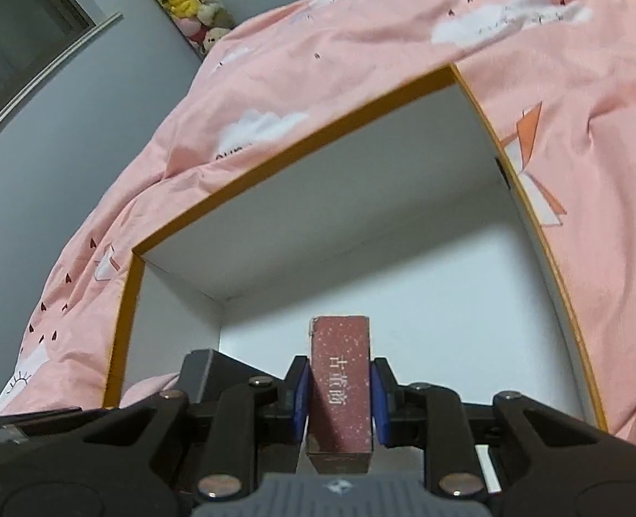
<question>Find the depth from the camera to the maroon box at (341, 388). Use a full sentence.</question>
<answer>Relative to the camera, the maroon box at (341, 388) sits at a depth of 12.2 cm.</answer>
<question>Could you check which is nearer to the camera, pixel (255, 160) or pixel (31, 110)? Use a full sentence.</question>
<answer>Between pixel (255, 160) and pixel (31, 110), the one more in the foreground is pixel (255, 160).</answer>
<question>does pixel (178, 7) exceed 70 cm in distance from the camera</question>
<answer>Yep.</answer>
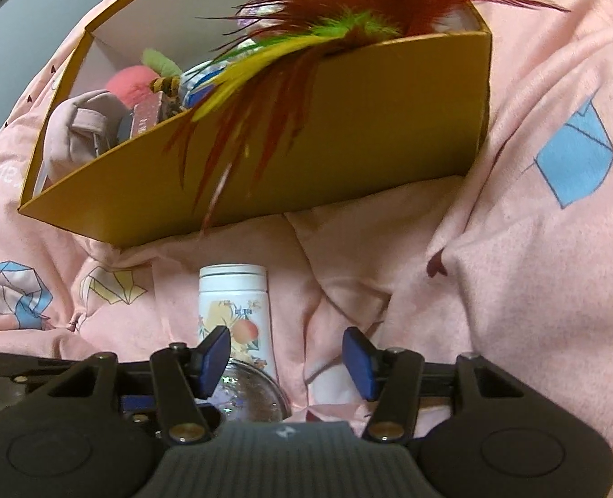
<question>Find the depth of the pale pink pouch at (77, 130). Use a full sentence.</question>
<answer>Relative to the camera, the pale pink pouch at (77, 130) sits at a depth of 18.3 cm.</answer>
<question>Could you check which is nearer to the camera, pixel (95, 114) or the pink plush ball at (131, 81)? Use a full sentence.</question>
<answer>Between pixel (95, 114) and the pink plush ball at (131, 81), the one more in the foreground is pixel (95, 114).</answer>
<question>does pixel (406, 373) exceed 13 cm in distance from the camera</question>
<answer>Nope.</answer>
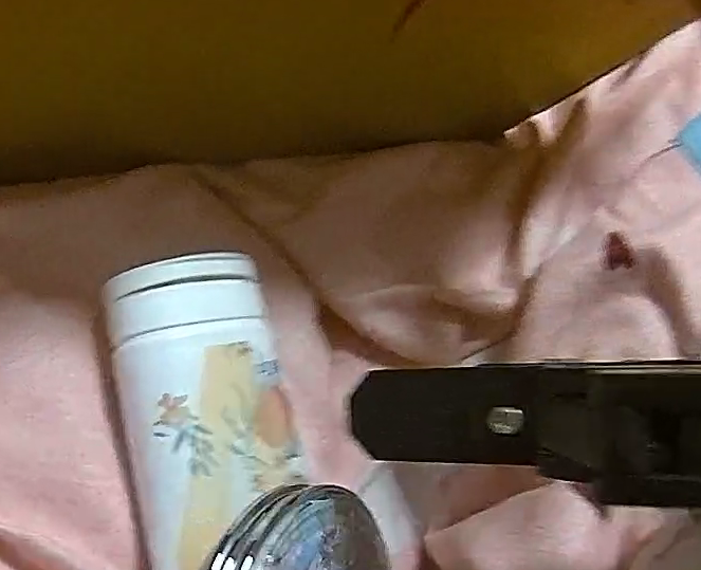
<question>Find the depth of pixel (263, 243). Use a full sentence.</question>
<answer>Relative to the camera, pixel (263, 243) sits at a depth of 22.8 cm.</answer>
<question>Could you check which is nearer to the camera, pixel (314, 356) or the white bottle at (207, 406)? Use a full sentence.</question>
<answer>Between pixel (314, 356) and the white bottle at (207, 406), the one more in the foreground is the white bottle at (207, 406).</answer>
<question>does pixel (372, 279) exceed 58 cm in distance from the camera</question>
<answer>Nope.</answer>
